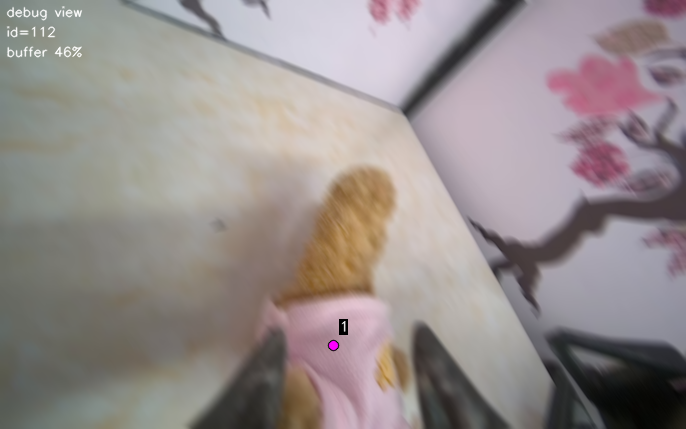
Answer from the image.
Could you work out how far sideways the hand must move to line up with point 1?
left by 0.7 cm
